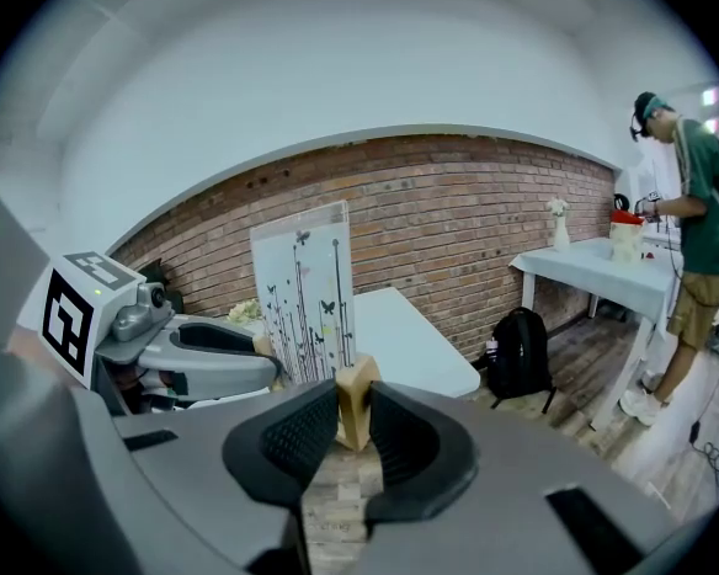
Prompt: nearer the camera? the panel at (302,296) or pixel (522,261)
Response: the panel at (302,296)

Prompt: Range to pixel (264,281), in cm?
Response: 11.6 centimeters

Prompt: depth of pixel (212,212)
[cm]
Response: 79.1 centimeters

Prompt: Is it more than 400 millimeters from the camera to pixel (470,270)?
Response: yes

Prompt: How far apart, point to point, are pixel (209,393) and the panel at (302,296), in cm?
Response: 10.1 centimeters

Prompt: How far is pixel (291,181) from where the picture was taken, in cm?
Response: 78.5 centimeters

